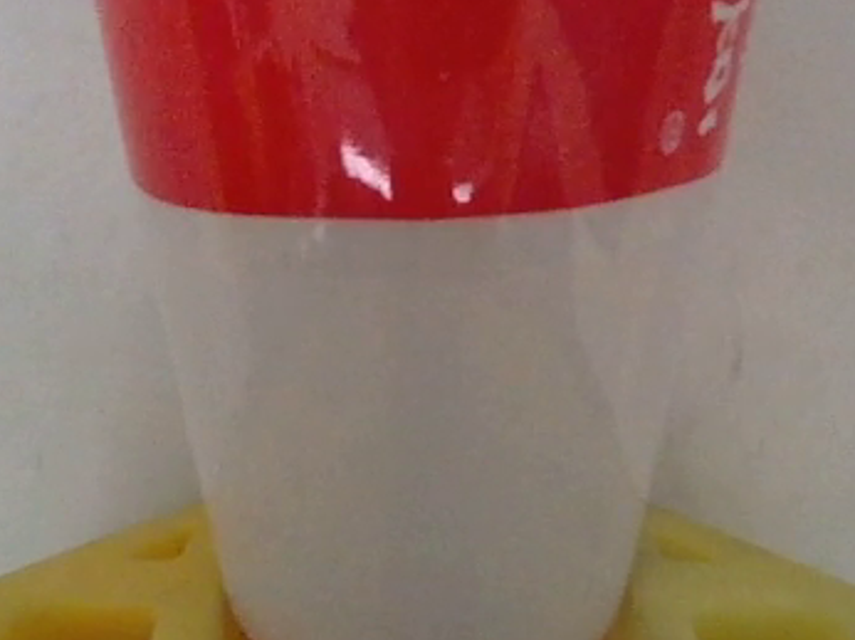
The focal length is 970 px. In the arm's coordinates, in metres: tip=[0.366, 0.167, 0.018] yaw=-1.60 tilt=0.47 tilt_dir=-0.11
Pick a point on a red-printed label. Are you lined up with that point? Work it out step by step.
Red-printed label: at (317, 82)
Going straight down, the gripper lands at: (429, 554)
Gap right in the picture ≈ -0.008 m
Gap up in the picture ≈ 0.040 m
Picture right, in the arm's axes = (cos(yaw), sin(yaw)) = (cos(-1.60), sin(-1.60)) = (-0.029, -1.000)
Picture up, in the arm's axes = (-sin(yaw), cos(yaw)) = (1.000, -0.029)
Move = gap right · picture right + gap up · picture up = -0.008 · (-0.029, -1.000) + 0.040 · (1.000, -0.029) = (0.040, 0.007) m
Goal = tip + move = (0.366, 0.167) + (0.040, 0.007) = (0.406, 0.174) m
Length of the move = √(0.040² + 0.007²) = 0.041 m
Lined up (within 0.02 m)? 0.041 ≥ 0.02, so no
